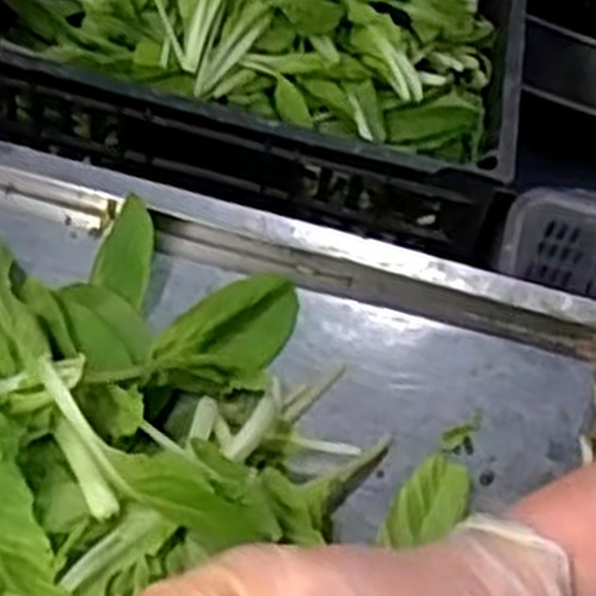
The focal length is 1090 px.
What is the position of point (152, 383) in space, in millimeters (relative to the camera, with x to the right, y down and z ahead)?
(-76, 44, 574)

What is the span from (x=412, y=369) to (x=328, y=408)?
55 mm

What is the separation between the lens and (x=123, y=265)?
0.614 metres

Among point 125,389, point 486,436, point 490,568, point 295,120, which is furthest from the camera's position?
point 295,120

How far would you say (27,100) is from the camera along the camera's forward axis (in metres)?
0.886

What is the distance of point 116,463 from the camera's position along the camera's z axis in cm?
49.6

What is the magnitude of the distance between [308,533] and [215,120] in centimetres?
41.6

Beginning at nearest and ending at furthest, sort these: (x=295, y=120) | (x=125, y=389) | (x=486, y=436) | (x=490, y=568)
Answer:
(x=490, y=568) → (x=125, y=389) → (x=486, y=436) → (x=295, y=120)

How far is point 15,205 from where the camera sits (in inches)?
25.39

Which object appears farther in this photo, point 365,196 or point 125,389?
point 365,196

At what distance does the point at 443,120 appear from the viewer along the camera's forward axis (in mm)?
889

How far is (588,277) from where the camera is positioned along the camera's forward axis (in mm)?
1359

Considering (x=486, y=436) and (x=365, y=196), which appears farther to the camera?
(x=365, y=196)

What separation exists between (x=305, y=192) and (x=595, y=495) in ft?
1.902

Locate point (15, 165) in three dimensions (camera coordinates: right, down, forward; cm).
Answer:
(-16.8, -7.9, 64.0)

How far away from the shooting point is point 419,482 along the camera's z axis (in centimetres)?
57.6

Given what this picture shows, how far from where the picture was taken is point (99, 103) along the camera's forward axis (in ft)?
2.796

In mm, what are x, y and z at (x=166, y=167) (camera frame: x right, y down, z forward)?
(-111, -110, 913)

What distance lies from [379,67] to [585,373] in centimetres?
36.6

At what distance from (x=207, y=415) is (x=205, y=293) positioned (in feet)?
0.286

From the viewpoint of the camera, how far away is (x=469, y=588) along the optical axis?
0.317 m

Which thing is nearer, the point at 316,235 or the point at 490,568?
the point at 490,568

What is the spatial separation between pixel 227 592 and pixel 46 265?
1.157ft
